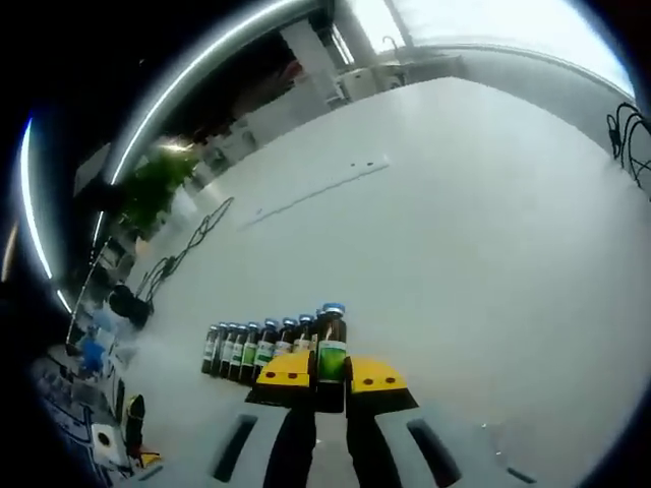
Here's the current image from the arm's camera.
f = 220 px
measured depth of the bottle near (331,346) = 11 centimeters.
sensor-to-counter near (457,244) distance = 18 centimeters.
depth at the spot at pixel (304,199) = 35 centimeters.
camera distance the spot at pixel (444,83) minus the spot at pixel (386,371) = 43 centimeters.
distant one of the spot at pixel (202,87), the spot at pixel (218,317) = The spot at pixel (202,87).
